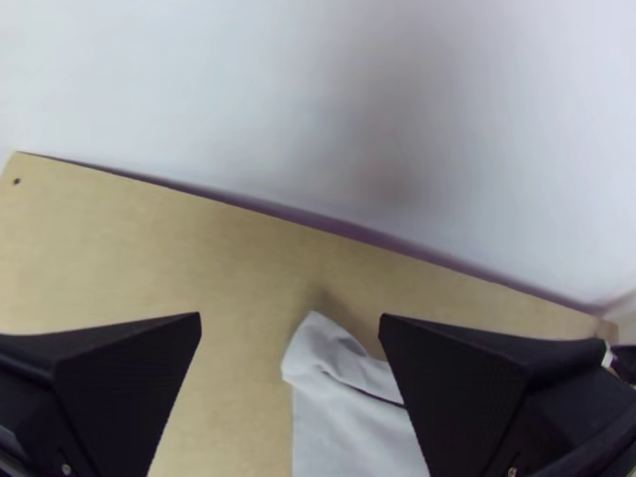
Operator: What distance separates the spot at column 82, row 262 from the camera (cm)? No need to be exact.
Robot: roughly 15 centimeters
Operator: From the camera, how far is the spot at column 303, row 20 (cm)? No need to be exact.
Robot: roughly 10 centimeters
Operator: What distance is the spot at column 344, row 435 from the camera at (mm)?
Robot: roughly 175 millimeters
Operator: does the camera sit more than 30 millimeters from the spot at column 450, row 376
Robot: yep
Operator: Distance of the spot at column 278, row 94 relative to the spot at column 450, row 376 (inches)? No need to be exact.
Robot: roughly 5 inches
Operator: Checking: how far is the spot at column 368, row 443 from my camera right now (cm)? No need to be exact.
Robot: roughly 18 centimeters
